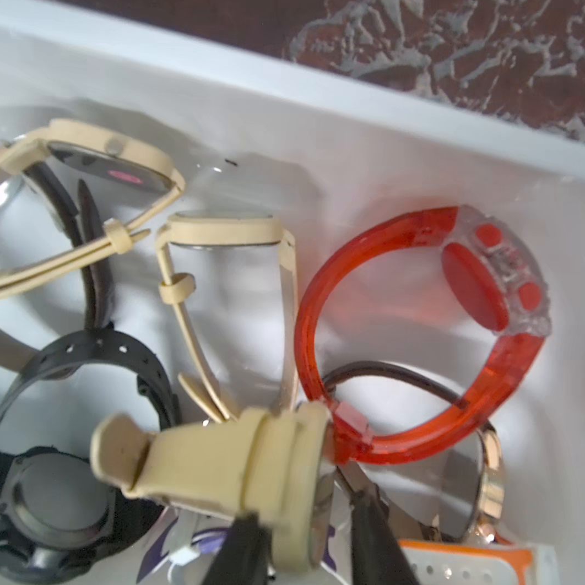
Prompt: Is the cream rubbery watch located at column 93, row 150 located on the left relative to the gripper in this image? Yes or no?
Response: yes

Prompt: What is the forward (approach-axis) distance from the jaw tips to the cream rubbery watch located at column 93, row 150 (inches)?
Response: 1.6 in

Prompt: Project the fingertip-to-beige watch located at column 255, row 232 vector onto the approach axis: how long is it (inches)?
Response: 1.5 in

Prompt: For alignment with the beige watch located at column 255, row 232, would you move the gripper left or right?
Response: left

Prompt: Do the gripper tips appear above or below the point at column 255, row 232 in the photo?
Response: below

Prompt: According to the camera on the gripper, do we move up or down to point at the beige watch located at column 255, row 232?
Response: up

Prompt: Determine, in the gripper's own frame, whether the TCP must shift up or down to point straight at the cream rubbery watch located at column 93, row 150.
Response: up

